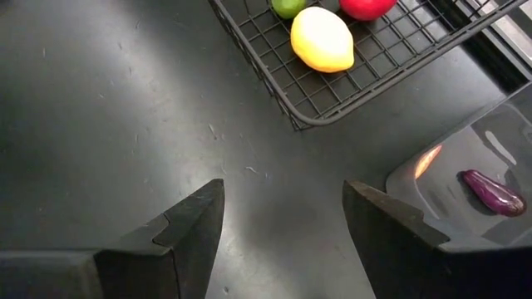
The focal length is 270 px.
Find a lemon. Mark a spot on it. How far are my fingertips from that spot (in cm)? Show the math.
Where the fingertips would meet: pixel (291, 194), depth ≈ 10.9 cm
Lemon: pixel (323, 38), depth ≈ 27.8 cm
Forward = object depth − fingertip depth = 27.8 − 10.9 = 16.9 cm
Right of the fingertips ≈ 5.0 cm
Down from the fingertips ≈ -13.1 cm
Total distance = √(forward² + right² + down²) = √(16.9² + 5.0² + (-13.1)²) = 22.0 cm
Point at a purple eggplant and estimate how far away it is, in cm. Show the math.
Location: (492, 193)
Edge pixels: (484, 203), (498, 183)
Size in pixels = √((498 − 484)² + (203 − 183)²) = 24 px
Physical size ≈ 2.5 cm
Distance from the camera = focal length × physical size ÷ size in pixels = 270 × 2.5 ÷ 24 = 28.1 cm
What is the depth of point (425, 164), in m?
0.28
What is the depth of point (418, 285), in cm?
6.4
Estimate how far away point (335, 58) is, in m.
0.28
